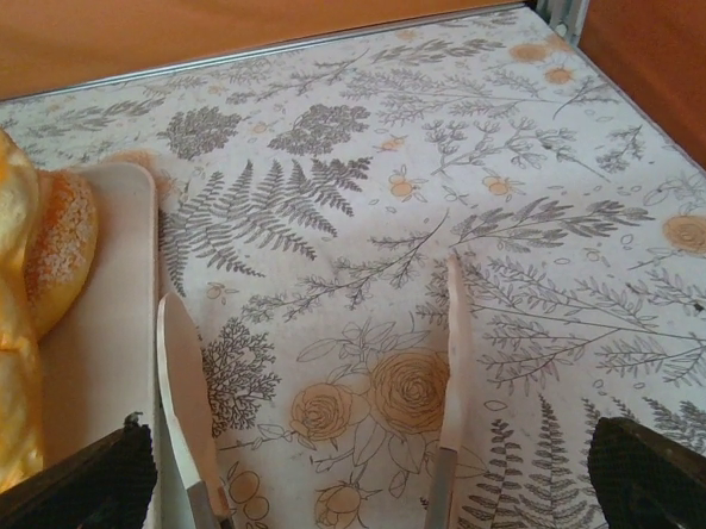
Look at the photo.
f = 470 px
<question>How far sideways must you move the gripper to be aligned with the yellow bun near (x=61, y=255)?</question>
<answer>That's 15 cm to the left.</answer>
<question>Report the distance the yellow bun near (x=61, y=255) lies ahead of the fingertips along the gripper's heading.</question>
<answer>Roughly 13 cm.</answer>
